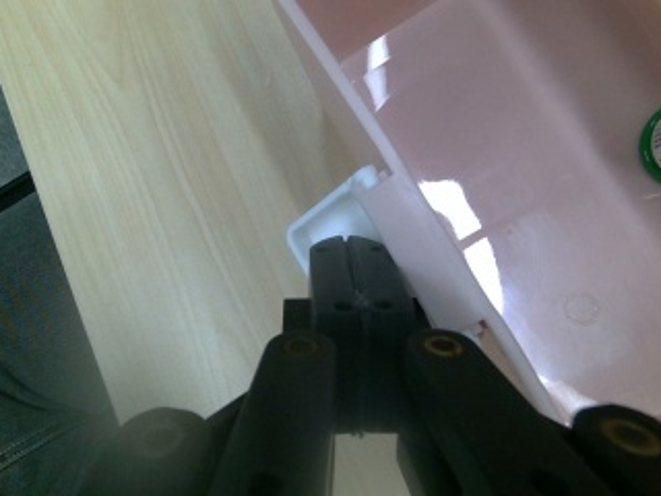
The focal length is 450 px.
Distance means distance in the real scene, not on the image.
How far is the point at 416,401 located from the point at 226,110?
197 mm

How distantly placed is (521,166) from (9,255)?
348 millimetres

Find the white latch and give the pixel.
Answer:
[335, 222]

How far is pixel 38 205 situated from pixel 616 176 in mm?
376

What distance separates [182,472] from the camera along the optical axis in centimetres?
5.1

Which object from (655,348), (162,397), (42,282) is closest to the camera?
(655,348)

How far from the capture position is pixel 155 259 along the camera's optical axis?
231 millimetres

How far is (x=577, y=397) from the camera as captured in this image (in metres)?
0.197

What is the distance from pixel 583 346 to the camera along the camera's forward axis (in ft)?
0.649

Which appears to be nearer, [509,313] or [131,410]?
[509,313]

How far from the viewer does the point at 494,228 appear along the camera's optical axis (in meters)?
0.205

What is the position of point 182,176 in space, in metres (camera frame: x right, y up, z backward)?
(-0.077, 0.037, -0.231)

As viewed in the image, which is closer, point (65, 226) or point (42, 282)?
point (65, 226)

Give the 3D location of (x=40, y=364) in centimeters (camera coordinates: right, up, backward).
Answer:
(-21.6, -8.7, -32.0)

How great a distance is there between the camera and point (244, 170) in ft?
0.743

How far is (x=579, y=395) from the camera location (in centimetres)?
19.7

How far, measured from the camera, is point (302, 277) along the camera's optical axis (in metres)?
0.218

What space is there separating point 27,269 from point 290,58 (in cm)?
24.9
